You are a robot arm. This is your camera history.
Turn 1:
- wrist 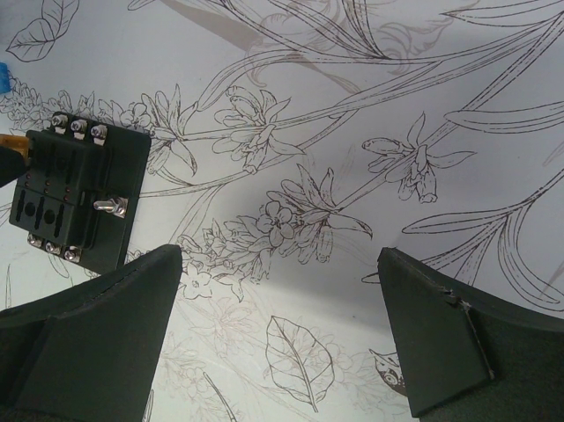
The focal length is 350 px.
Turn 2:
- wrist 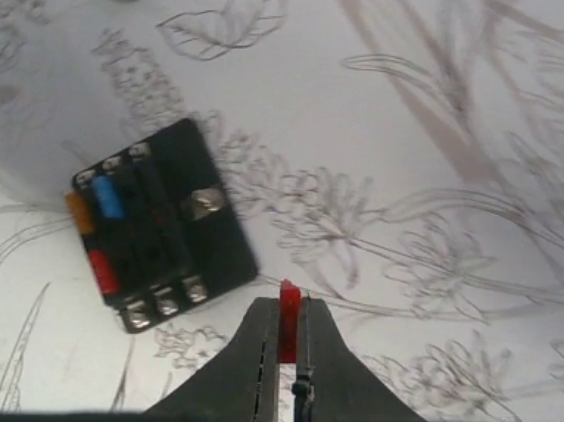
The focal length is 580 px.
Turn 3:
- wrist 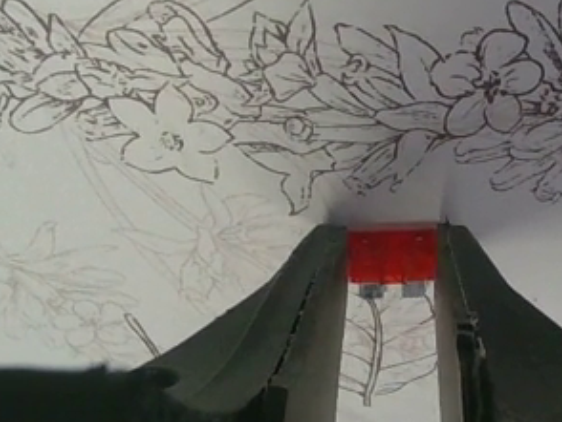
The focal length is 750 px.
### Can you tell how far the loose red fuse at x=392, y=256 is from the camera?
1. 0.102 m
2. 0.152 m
2. 0.152 m

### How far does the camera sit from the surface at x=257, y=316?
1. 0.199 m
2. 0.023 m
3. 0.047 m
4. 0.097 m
4. 0.097 m

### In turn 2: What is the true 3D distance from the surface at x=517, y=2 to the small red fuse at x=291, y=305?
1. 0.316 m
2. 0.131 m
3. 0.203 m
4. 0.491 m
3. 0.203 m

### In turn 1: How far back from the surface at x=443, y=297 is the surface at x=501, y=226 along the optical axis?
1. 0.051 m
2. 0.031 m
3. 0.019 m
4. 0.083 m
1. 0.051 m

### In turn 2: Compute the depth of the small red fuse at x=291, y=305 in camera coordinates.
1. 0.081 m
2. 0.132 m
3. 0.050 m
2. 0.132 m

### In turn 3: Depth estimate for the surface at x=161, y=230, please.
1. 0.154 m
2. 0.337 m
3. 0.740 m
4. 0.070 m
1. 0.154 m

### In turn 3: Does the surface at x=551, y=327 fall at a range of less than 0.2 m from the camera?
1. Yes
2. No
1. Yes

